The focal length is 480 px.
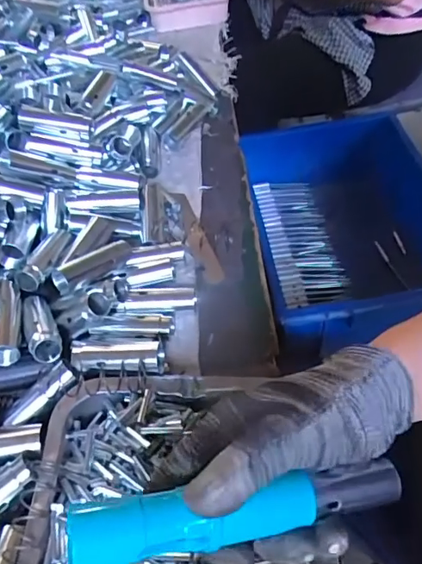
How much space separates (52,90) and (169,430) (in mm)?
372

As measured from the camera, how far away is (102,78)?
527 mm

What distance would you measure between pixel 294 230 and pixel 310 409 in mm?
697

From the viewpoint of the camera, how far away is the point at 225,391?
1.165 ft

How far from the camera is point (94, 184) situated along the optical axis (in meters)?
0.49

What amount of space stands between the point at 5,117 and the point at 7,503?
1.180 feet

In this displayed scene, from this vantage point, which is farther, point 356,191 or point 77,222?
point 356,191

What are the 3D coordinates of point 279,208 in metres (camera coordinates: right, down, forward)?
(0.133, -0.144, 0.939)

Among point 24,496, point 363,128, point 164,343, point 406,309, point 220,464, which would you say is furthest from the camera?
point 363,128

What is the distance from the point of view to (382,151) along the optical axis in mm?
861

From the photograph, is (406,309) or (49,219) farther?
(406,309)

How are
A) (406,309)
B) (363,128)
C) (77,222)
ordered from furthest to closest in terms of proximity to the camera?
(363,128)
(406,309)
(77,222)

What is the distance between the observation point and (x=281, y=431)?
0.22 m

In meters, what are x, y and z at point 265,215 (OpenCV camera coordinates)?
(0.105, -0.129, 0.926)

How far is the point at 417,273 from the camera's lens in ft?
2.75

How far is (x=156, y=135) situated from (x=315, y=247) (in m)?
0.40

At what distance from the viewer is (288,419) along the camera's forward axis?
22.4 centimetres

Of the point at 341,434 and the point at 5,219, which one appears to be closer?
the point at 341,434

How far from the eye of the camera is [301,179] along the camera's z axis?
3.057ft

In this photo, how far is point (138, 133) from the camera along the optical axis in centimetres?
56.0

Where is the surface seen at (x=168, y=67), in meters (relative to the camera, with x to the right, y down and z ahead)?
(-0.056, -0.281, 0.625)

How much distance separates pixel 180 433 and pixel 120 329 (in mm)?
119

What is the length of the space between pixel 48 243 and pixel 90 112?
0.16m
